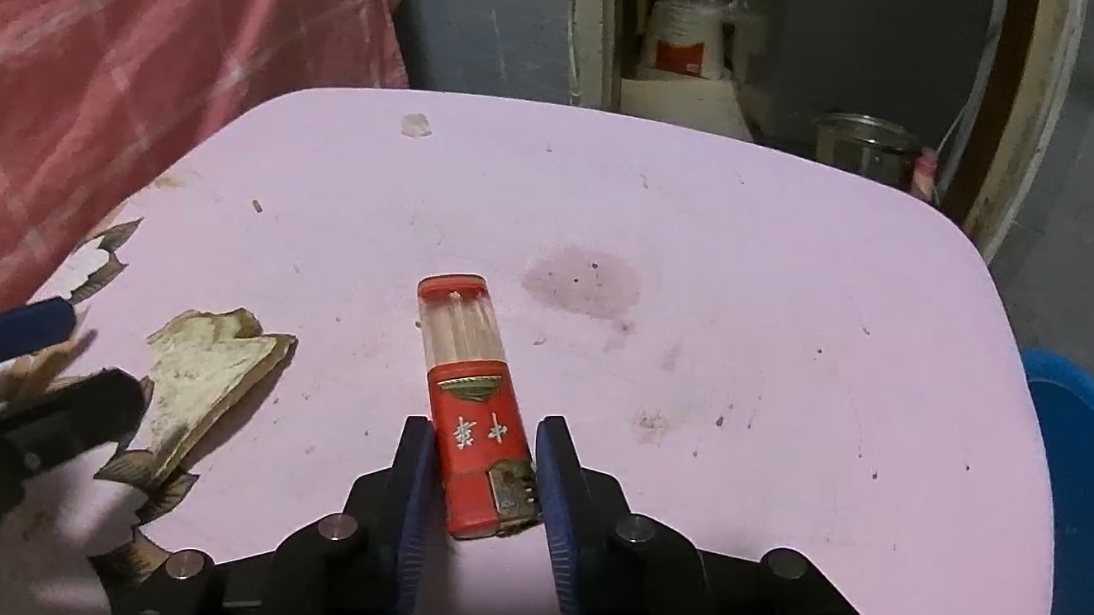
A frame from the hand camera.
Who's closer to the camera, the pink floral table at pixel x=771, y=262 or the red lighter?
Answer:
red lighter
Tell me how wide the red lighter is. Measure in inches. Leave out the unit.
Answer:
0.9
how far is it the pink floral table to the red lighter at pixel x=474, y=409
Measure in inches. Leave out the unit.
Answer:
4.8
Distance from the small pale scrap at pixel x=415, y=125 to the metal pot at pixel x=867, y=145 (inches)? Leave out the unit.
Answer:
32.6
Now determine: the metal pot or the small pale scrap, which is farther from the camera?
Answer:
metal pot
